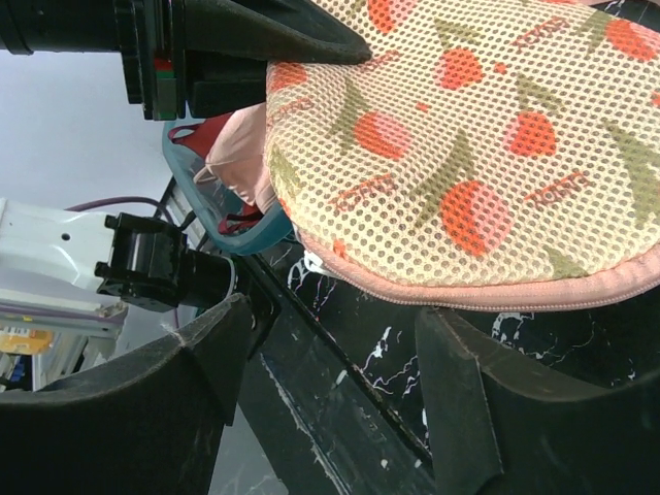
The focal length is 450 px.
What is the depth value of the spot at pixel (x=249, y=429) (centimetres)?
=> I'd say 43.9 cm.
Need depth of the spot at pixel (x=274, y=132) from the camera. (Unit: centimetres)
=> I'd estimate 16.7 cm.
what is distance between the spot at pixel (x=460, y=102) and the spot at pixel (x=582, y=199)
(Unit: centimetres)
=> Roughly 6.0 cm.
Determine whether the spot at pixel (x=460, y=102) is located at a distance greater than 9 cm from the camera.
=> Yes
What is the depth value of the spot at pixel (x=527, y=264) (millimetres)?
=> 128 mm or so.
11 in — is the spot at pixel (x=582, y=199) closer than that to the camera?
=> Yes
